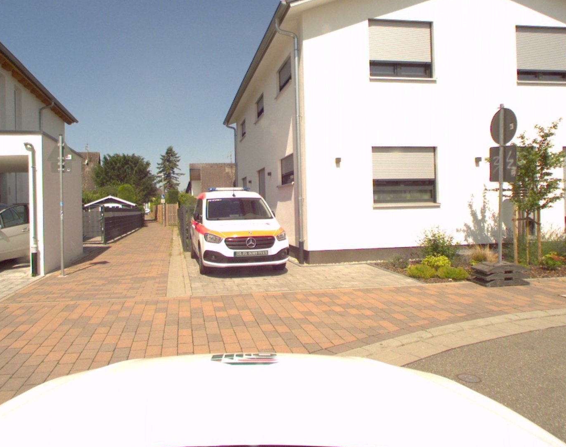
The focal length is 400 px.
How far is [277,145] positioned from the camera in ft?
39.3

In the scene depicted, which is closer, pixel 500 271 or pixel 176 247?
pixel 500 271

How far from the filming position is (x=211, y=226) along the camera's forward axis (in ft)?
26.1

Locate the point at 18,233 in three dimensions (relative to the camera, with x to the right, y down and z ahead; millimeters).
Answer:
(-6210, 222, 8759)

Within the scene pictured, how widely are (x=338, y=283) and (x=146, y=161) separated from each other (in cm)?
4193

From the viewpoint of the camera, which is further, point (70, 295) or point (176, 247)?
point (176, 247)

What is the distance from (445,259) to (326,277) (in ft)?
9.58

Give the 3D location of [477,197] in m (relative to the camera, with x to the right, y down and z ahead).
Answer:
(4.69, -0.66, 10.49)

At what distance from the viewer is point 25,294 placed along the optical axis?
6.13 meters

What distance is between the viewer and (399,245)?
1003 centimetres

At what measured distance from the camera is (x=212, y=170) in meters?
58.7

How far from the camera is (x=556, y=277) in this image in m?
7.91

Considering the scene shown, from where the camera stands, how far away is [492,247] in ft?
29.1

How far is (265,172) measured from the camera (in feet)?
45.2

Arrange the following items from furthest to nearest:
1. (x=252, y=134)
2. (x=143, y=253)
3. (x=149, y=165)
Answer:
(x=149, y=165), (x=252, y=134), (x=143, y=253)

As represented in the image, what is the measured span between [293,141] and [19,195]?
11.1 meters

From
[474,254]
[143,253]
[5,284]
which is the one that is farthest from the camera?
[143,253]

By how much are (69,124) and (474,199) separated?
20.0 meters

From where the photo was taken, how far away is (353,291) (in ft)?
21.6

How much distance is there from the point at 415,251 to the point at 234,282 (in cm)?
479

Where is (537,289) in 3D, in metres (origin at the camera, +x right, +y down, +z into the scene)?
(3.94, 1.01, 6.93)

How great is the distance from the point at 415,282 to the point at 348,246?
253 centimetres

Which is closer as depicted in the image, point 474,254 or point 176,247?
point 474,254
